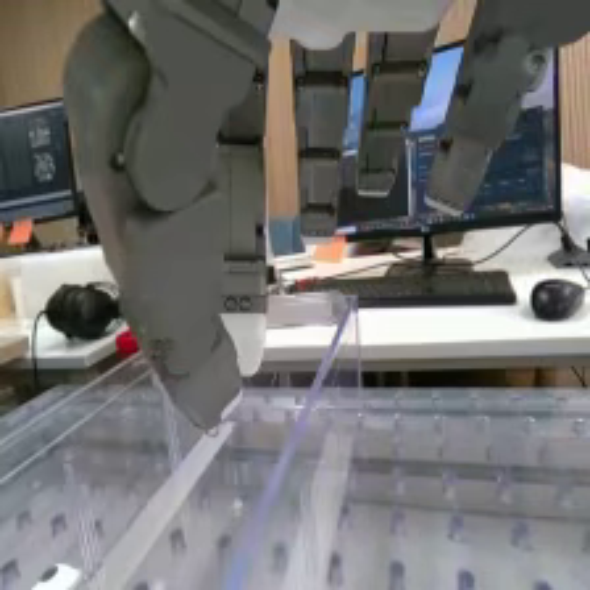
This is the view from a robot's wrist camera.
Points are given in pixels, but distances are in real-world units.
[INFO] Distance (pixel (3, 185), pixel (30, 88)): 182.3 cm
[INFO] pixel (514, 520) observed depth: 15.5 cm
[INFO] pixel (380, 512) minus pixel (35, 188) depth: -119.8 cm
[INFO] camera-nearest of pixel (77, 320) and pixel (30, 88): pixel (77, 320)
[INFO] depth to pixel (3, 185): 138.3 cm
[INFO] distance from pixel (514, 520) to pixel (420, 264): 81.1 cm
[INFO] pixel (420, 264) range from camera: 92.5 cm
